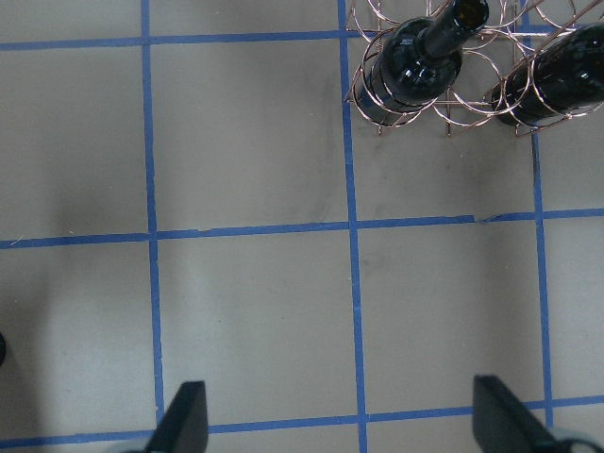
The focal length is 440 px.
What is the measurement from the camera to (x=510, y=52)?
55.2 centimetres

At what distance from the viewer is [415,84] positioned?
390 mm

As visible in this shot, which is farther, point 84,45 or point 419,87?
point 84,45

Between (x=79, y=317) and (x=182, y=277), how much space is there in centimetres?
13.1

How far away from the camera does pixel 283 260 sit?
53.5 cm

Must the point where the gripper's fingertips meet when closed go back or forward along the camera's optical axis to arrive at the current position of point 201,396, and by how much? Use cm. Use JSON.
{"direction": "back", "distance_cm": 2.2}

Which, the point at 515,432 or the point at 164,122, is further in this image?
the point at 164,122

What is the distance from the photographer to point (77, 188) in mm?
524

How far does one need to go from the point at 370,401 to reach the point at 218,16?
0.51 meters

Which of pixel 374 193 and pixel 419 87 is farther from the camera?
pixel 374 193

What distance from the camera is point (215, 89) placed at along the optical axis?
0.53m

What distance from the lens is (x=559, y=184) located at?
553 millimetres

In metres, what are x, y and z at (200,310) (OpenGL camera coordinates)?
(-0.130, -0.106, -0.529)

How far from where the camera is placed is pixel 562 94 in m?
0.42

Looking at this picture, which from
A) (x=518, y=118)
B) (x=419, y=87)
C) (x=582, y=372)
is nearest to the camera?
(x=419, y=87)

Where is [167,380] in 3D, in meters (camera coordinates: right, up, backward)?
(-0.169, -0.190, -0.526)

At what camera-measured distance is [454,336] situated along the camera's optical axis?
0.54 meters

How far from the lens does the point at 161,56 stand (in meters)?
0.53

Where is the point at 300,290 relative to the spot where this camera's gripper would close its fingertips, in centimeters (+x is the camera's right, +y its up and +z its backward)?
(-1.9, -2.2, -37.6)

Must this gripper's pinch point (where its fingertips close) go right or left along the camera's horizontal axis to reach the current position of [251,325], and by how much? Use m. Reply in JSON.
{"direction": "left", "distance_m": 0.079}

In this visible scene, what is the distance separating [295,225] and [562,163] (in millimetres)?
349

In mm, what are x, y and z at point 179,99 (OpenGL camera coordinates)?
(-156, 151, -531)

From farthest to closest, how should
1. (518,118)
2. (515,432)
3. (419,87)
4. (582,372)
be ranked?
(582,372)
(518,118)
(419,87)
(515,432)

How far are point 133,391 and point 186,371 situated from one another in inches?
2.64

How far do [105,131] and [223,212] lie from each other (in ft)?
0.56

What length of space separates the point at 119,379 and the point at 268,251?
236 mm

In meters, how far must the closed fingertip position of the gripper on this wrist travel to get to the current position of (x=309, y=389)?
0.40
